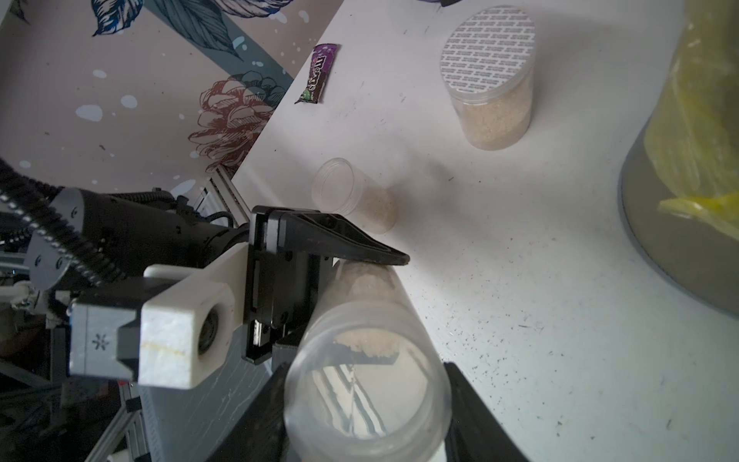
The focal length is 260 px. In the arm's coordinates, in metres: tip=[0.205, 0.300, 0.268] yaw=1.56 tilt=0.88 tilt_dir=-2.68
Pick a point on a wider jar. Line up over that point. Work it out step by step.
Wider jar: pixel (489, 49)
Spot straight below the gripper: (369, 375)
Offset right in the picture ≈ 0.057 m
Offset up in the picture ≈ 0.240 m
Picture right, in the arm's axes = (cos(yaw), sin(yaw)) = (cos(1.56), sin(1.56)) = (0.011, 1.000)
Picture up, in the arm's axes = (-sin(yaw), cos(yaw)) = (-1.000, 0.011)
Move = offset right · picture right + offset up · picture up = 0.057 · (0.011, 1.000) + 0.240 · (-1.000, 0.011) = (-0.239, 0.060) m
Target = tip + move = (0.205, 0.300) + (-0.239, 0.060) = (-0.034, 0.360) m
Length of the move = √((-0.239)² + 0.060²) = 0.246 m
Lined up before moving (within 0.02 m)? 0.246 ≥ 0.02, so no
